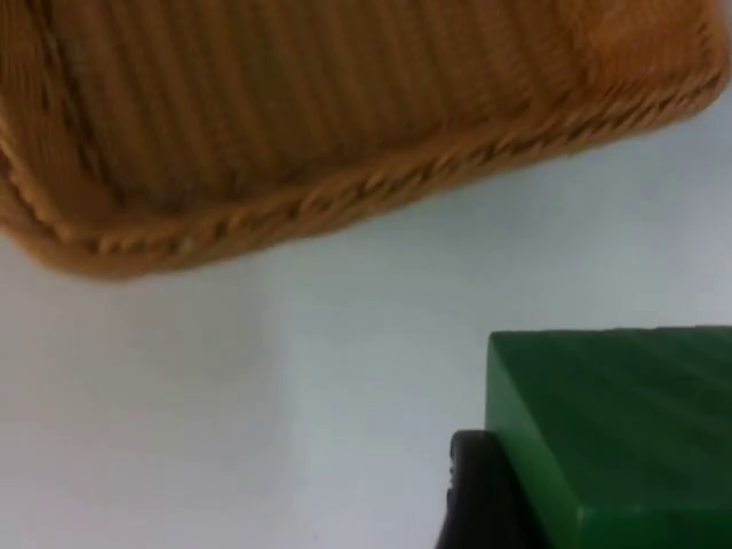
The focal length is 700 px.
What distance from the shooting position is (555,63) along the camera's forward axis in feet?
1.089

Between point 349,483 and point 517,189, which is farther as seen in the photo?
point 517,189

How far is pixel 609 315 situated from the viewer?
332 mm

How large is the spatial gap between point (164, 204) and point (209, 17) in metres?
0.079

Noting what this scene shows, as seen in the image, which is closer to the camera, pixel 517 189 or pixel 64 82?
pixel 64 82

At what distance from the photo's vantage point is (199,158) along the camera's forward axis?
0.885 feet

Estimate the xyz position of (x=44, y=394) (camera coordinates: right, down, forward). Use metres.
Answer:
(-0.116, 0.038, 0.251)

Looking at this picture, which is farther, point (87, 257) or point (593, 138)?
point (593, 138)

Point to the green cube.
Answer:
(612, 429)

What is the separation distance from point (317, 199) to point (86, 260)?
7.1 cm

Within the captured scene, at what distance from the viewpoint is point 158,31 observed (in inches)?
10.74

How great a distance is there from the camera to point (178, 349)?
26.7 centimetres

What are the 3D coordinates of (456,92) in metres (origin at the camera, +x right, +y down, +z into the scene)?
(0.038, -0.087, 0.313)

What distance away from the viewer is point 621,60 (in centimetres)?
32.4

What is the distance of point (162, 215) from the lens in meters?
0.257

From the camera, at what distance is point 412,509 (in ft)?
0.934

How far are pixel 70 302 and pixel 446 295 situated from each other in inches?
5.94

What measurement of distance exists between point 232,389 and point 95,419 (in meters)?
0.049
